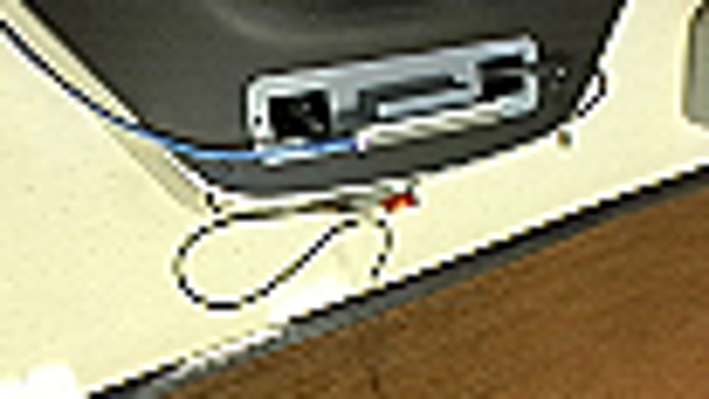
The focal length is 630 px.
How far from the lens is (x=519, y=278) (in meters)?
0.999

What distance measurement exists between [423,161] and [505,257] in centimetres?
58.2

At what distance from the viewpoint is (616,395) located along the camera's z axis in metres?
1.194

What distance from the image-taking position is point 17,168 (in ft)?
2.177

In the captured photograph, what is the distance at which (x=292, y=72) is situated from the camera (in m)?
0.397

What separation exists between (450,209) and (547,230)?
0.198 meters

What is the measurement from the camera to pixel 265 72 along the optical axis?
0.391 meters

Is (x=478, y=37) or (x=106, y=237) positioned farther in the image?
(x=106, y=237)

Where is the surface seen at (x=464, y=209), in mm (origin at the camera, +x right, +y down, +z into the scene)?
(161, 16, 917)

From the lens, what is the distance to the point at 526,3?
1.500 ft

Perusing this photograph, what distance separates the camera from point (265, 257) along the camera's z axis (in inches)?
31.34

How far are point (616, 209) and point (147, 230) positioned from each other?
75.3 centimetres

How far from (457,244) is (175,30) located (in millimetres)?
640

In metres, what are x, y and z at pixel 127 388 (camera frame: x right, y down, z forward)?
(-0.291, 0.243, 0.780)

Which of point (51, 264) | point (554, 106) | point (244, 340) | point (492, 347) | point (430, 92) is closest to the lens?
point (430, 92)

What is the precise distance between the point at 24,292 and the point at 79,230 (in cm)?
9.4

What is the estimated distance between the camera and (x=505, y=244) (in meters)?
0.976

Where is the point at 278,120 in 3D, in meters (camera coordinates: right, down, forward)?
(-0.048, -0.050, 0.402)

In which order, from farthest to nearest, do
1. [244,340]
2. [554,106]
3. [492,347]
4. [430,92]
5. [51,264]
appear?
1. [492,347]
2. [244,340]
3. [51,264]
4. [554,106]
5. [430,92]

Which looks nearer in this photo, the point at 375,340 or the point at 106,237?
the point at 106,237

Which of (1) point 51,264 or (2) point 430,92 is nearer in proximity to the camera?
(2) point 430,92

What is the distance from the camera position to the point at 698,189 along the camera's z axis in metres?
1.114

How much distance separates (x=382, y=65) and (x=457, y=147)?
3.20 inches
